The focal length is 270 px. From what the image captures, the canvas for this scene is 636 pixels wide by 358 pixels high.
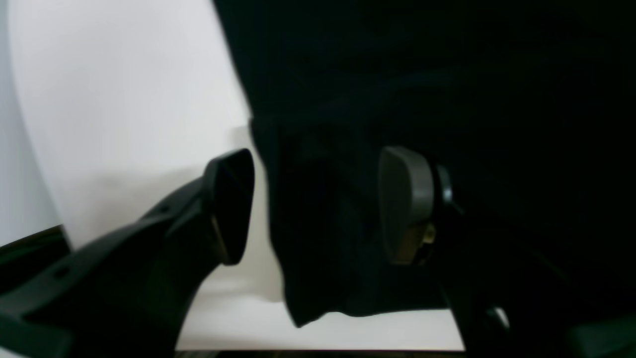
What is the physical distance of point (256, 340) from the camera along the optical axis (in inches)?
9.48

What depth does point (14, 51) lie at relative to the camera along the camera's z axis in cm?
21.4

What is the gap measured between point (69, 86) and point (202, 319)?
0.760 feet

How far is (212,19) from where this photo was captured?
0.18m

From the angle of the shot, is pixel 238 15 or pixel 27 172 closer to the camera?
pixel 238 15

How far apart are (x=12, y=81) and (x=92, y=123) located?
8.1 centimetres

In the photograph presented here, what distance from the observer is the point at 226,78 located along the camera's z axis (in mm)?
189

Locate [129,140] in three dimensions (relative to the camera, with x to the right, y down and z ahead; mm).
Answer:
(-159, -34, 219)

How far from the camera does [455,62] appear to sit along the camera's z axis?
14.2cm

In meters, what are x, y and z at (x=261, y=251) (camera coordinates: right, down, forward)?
(-0.049, 0.055, 0.214)

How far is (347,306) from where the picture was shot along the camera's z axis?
7.78 inches

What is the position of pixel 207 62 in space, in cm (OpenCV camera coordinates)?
(-8.2, -8.4, 19.0)

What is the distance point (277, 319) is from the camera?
22.6 cm

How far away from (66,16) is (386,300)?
31.6cm

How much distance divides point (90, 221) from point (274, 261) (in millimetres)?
186

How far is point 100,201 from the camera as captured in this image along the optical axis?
24.1cm

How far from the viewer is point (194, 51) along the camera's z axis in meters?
0.19

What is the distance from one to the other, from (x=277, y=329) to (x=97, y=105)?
0.24 meters

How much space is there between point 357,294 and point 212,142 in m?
0.15
